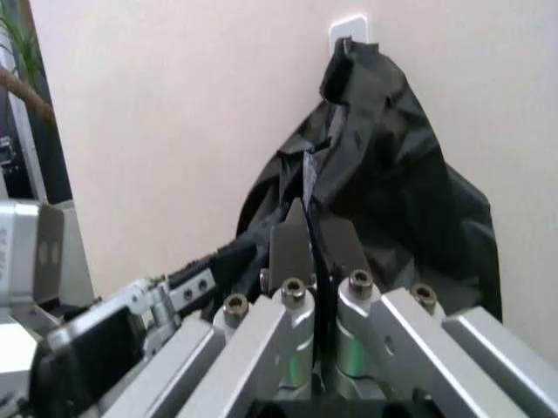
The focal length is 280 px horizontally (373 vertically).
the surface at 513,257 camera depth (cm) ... 35.3
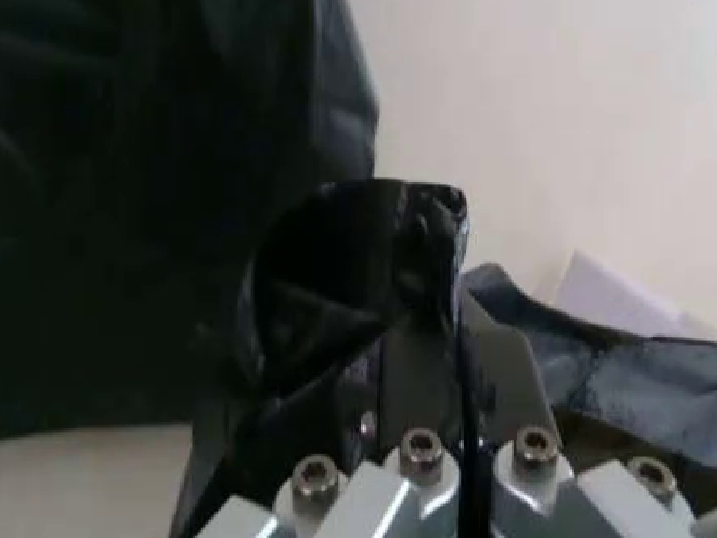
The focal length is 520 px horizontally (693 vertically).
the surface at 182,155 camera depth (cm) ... 40.8
